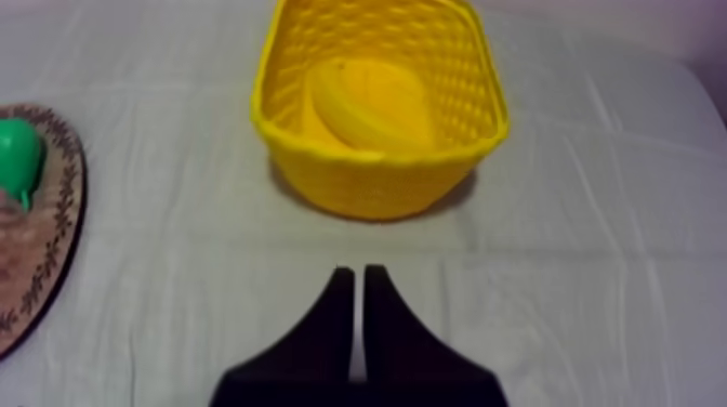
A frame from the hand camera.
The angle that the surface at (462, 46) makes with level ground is 77 degrees.
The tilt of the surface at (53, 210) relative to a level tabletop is 9 degrees.
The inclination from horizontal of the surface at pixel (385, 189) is 82 degrees.
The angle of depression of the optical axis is 61 degrees.
